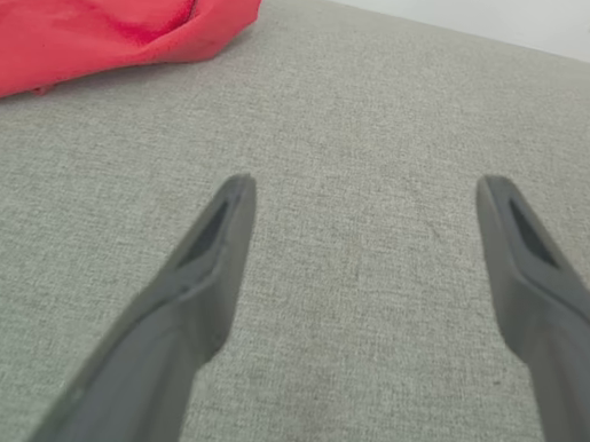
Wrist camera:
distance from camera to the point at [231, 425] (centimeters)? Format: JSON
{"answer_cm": 18.9}

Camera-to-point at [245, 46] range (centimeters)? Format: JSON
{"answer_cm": 33.9}

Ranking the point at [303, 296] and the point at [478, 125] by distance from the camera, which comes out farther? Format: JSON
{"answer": "point at [478, 125]"}

